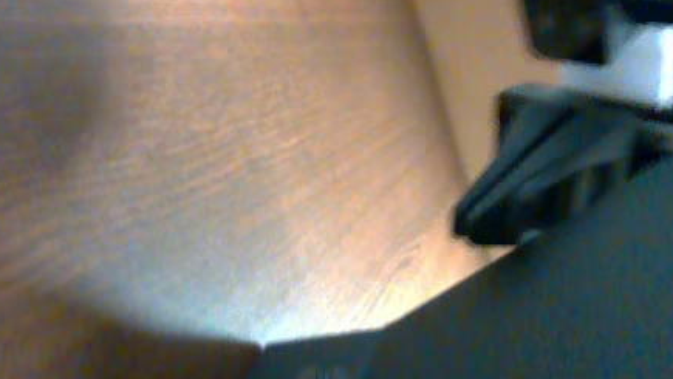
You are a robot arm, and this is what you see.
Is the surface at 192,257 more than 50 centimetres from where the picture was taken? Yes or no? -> no
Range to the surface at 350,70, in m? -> approximately 0.537 metres
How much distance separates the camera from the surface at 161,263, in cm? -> approximately 25.2 centimetres
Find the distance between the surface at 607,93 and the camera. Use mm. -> approximately 238 millimetres
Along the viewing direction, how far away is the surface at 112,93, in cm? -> approximately 25.1 centimetres
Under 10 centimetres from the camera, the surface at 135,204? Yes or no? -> no
